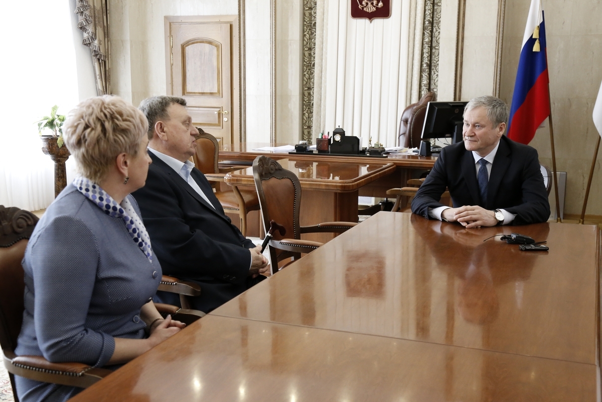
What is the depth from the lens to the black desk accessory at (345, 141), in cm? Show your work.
Edges: (329, 145), (359, 145)
Actual size across the view ≈ 26.0 cm
Size in pixels = 359 - 329 = 30 px
Focal length ≈ 560 px
Distance from the camera = focal length × actual size / size in pixels = 560 × 26.0 / 30 = 485.3 cm
